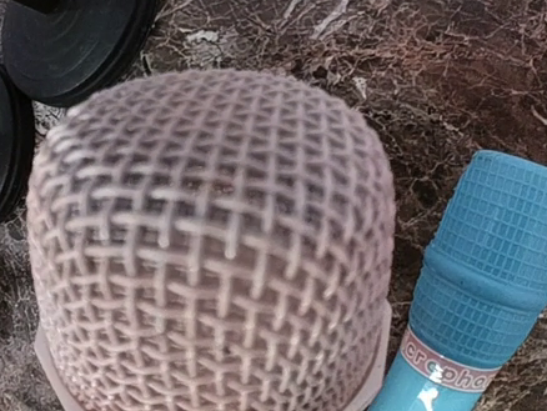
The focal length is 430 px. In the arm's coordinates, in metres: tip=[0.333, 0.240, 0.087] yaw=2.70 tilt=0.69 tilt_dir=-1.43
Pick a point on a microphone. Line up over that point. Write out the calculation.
Microphone: at (495, 251)
Spot straight below the gripper: (294, 300)
Offset right in the picture ~ 0.069 m
Offset up in the picture ~ 0.025 m
Picture right, in the arm's axes = (cos(yaw), sin(yaw)) = (cos(2.70), sin(2.70)) = (-0.904, 0.427)
Picture up, in the arm's axes = (-sin(yaw), cos(yaw)) = (-0.427, -0.904)
Move = offset right * picture right + offset up * picture up = 0.069 * (-0.904, 0.427) + 0.025 * (-0.427, -0.904) = (-0.073, 0.007) m
Target = tip + move = (0.333, 0.240) + (-0.073, 0.007) = (0.260, 0.247) m
Distance to move = sqrt((-0.073)**2 + 0.007**2) = 0.073 m
Lined up before moving (within 0.02 m)? 0.073 >= 0.02, so no
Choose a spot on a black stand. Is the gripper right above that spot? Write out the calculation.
Black stand: at (79, 23)
Spot straight below the gripper: (294, 300)
Offset right in the picture ~ -0.102 m
Offset up in the picture ~ 0.129 m
Picture right, in the arm's axes = (cos(yaw), sin(yaw)) = (cos(2.70), sin(2.70)) = (-0.904, 0.427)
Picture up, in the arm's axes = (-sin(yaw), cos(yaw)) = (-0.427, -0.904)
Move = offset right * picture right + offset up * picture up = -0.102 * (-0.904, 0.427) + 0.129 * (-0.427, -0.904) = (0.037, -0.160) m
Target = tip + move = (0.333, 0.240) + (0.037, -0.160) = (0.370, 0.080) m
Distance to move = sqrt(0.037**2 + (-0.160)**2) = 0.164 m
Lined up (within 0.02 m)? 0.164 >= 0.02, so no
